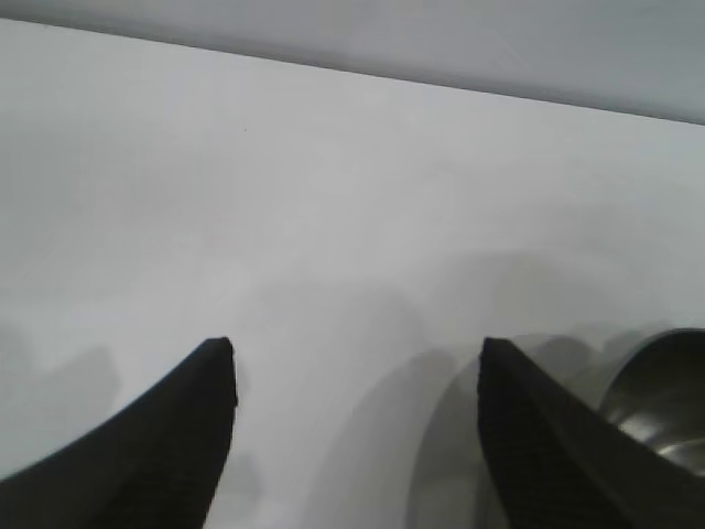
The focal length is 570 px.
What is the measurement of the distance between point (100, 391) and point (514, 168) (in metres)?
0.31

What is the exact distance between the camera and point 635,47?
442 millimetres

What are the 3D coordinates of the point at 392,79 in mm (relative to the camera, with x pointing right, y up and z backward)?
(22, 115, -386)

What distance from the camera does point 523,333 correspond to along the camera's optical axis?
0.37 m

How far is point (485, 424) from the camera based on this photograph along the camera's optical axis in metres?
0.12

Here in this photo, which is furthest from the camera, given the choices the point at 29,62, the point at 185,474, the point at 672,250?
the point at 672,250

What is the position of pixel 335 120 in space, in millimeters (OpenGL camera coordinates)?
(-15, 79, -348)

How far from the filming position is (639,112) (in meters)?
0.55

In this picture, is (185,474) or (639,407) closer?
(185,474)

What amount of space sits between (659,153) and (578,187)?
142mm

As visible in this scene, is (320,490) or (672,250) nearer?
(320,490)

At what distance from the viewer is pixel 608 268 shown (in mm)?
438

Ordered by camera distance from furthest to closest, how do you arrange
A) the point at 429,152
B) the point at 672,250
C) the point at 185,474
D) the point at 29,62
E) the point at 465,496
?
the point at 672,250 > the point at 429,152 > the point at 465,496 > the point at 29,62 > the point at 185,474

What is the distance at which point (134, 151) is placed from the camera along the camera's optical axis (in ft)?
0.91

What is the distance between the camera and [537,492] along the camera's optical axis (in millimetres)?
92

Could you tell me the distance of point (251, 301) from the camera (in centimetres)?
28.1

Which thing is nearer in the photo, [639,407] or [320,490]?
[320,490]

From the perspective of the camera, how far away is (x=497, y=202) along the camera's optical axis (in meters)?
0.40

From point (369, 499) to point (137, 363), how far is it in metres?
0.13

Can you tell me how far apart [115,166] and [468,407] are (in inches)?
8.96

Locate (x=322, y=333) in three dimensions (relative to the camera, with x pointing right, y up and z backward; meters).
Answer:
(-0.019, -0.043, -0.295)

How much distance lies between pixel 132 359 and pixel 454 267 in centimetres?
19.7

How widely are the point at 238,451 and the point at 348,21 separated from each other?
9.70 inches
